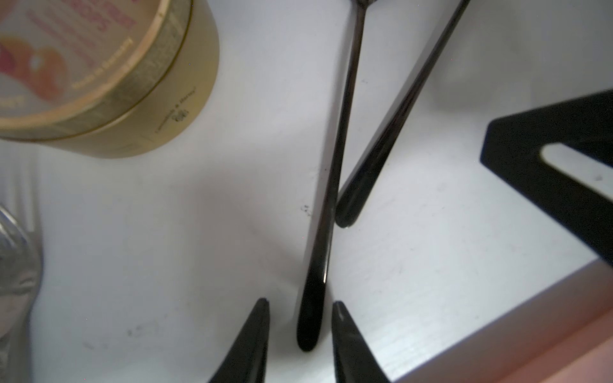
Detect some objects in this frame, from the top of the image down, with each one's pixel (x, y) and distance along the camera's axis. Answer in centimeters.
1. gold round tin: [102, 78], 6.2 cm
2. black spoon: [351, 202], 9.9 cm
3. black spoon: [310, 319], 9.5 cm

